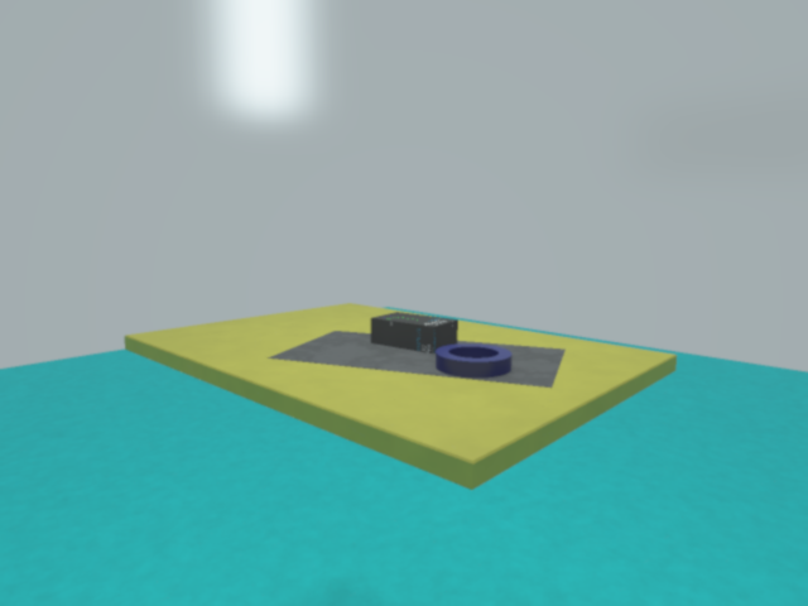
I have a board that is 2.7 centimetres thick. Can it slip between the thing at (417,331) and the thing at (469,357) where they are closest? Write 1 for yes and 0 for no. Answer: 1
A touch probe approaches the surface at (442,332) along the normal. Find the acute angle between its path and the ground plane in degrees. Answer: 1°.
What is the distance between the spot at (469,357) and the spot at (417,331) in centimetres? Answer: 10.7 centimetres.
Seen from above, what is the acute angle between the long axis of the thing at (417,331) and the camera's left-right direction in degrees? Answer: 36°.
